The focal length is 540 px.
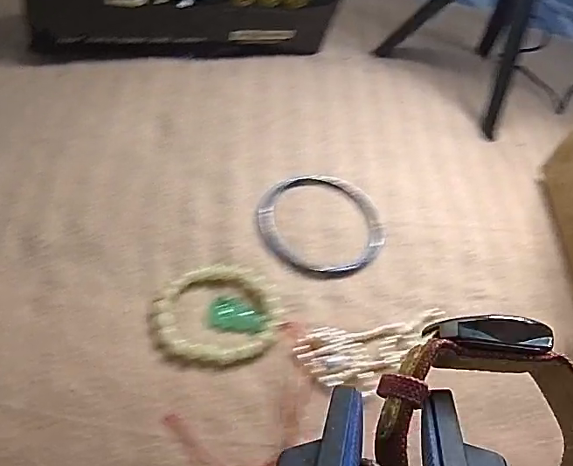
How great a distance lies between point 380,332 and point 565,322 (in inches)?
5.21

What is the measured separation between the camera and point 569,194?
1.095 feet

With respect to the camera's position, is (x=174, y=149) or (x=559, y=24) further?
(x=559, y=24)

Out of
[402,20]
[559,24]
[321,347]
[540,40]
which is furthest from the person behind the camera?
[559,24]

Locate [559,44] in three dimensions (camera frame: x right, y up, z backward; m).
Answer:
(0.325, 0.241, -0.575)

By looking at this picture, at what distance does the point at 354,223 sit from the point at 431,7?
222mm

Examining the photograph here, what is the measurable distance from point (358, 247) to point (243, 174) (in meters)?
0.08

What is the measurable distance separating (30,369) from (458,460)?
0.21 meters

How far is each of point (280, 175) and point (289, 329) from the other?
0.11 metres

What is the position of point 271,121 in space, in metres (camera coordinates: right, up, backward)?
(-0.012, 0.076, -0.365)

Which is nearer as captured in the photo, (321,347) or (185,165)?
(321,347)

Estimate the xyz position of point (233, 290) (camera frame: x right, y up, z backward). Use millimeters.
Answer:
(-28, -29, -279)

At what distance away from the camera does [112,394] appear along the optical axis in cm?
23.2

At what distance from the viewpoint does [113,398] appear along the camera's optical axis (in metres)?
0.23

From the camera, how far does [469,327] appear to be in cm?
11.4

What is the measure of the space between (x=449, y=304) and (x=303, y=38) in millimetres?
239

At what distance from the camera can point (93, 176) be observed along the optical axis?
30.6 centimetres

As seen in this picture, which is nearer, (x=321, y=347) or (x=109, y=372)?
(x=109, y=372)

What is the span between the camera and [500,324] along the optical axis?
0.377ft

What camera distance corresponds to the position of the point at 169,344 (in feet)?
0.82

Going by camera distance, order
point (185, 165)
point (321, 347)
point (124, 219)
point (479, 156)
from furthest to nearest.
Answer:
point (479, 156) → point (185, 165) → point (124, 219) → point (321, 347)

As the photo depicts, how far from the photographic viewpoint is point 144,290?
0.881 feet

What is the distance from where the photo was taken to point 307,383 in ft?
0.83
